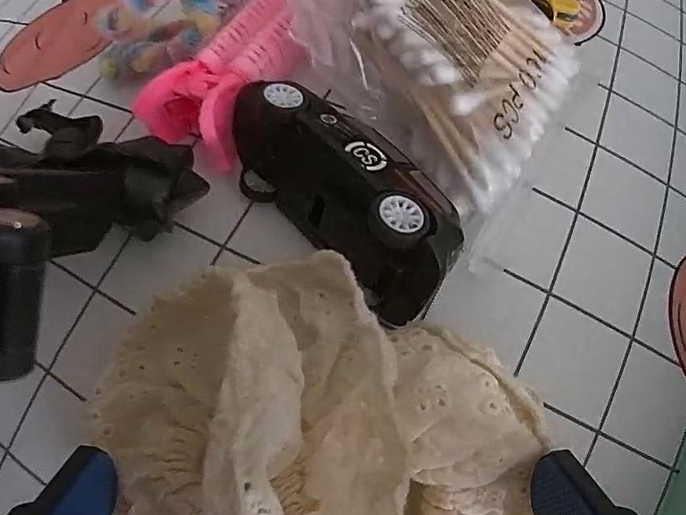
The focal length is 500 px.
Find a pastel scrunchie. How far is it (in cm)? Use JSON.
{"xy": [156, 15], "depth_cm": 13.3}
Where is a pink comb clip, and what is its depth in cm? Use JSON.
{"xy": [230, 64], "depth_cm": 13.3}
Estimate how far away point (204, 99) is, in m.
0.132
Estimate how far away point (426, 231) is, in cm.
10.3
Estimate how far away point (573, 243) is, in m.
0.133
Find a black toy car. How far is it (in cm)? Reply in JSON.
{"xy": [352, 187], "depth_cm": 10.9}
